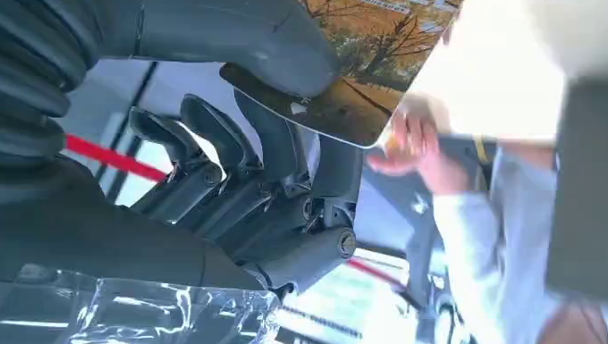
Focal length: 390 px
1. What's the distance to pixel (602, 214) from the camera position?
11.8 inches.
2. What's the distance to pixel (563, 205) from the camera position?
12.5 inches.
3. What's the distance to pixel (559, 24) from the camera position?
13.5 inches.
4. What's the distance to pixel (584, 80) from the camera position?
15.8 inches.
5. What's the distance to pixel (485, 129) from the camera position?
22.8 inches.
